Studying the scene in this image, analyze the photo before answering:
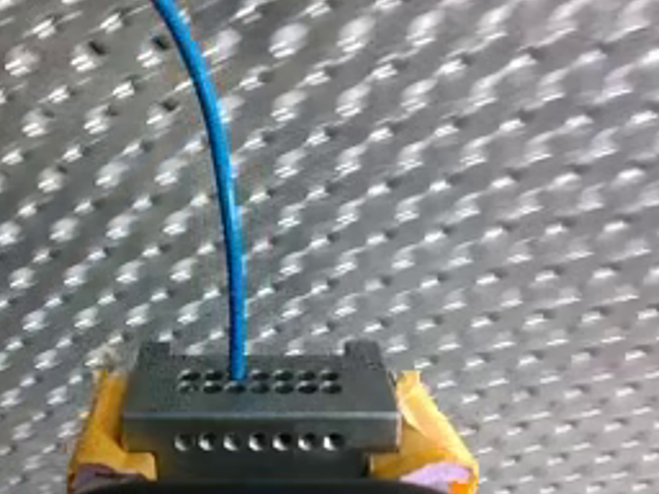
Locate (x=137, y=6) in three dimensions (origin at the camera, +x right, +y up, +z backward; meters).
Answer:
(-0.056, 0.070, -0.224)

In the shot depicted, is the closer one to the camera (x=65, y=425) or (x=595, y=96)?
(x=595, y=96)

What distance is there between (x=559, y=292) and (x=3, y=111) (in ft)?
0.67

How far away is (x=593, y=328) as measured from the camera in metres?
0.30

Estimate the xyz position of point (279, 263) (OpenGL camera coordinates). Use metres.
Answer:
(-0.018, -0.006, -0.279)

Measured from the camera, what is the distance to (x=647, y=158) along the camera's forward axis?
265 millimetres

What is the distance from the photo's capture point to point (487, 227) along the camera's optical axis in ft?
0.91

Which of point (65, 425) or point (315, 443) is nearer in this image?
point (315, 443)

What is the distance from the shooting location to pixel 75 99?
238 millimetres

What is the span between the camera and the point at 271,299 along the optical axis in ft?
0.94

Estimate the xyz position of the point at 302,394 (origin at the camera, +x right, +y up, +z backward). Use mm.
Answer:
(-4, -23, -118)

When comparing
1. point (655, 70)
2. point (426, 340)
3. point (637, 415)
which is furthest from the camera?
point (637, 415)

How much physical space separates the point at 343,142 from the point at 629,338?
0.457 feet

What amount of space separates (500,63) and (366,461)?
0.16 m

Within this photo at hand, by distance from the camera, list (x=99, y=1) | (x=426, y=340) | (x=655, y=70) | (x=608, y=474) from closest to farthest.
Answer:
(x=99, y=1), (x=655, y=70), (x=426, y=340), (x=608, y=474)

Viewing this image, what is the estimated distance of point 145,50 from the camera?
233 millimetres

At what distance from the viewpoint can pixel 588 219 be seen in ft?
0.91

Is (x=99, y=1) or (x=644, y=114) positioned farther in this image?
(x=644, y=114)

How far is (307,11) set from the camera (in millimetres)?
229

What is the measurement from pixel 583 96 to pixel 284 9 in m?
0.10

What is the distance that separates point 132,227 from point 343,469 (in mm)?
171

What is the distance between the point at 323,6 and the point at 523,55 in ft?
0.20

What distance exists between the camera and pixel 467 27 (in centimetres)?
23.6
